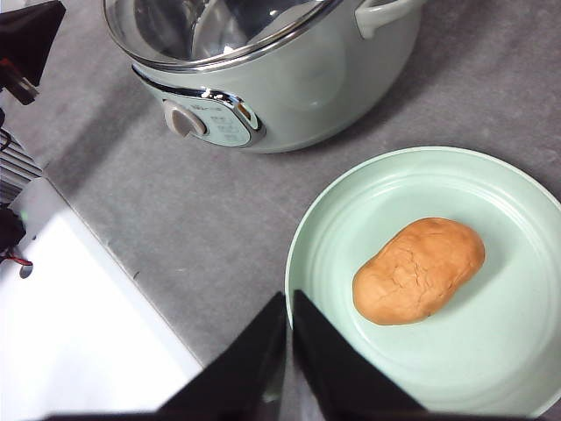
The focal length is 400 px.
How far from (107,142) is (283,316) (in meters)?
0.436

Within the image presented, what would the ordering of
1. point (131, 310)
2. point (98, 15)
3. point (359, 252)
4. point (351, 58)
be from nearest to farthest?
1. point (351, 58)
2. point (359, 252)
3. point (131, 310)
4. point (98, 15)

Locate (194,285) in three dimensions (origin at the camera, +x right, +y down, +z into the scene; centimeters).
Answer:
(-8.6, 7.0, 36.4)

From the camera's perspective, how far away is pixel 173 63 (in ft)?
0.908

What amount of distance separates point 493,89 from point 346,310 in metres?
0.217

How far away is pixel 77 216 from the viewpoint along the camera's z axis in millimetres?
448

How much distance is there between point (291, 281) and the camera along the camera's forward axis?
1.007 feet

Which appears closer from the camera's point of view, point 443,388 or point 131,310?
point 443,388

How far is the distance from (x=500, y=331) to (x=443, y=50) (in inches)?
9.48

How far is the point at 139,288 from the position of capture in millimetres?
384

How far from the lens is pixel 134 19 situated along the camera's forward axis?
331 mm

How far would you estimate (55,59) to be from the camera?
0.574 m

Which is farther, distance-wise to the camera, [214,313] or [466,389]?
[214,313]

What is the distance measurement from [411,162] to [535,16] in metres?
0.172

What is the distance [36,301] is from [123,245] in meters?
0.117

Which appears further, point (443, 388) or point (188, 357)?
point (188, 357)

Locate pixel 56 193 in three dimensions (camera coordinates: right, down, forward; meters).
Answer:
(-0.275, -0.019, 0.473)

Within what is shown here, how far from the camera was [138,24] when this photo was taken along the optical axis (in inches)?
13.05

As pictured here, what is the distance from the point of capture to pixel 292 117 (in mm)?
303

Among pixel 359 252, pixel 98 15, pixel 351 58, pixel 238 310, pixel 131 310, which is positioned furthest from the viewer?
pixel 98 15

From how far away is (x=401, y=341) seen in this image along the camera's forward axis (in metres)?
0.282

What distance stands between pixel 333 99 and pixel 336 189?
0.232ft

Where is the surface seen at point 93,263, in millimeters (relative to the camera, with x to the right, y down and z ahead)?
(-203, 56, 416)
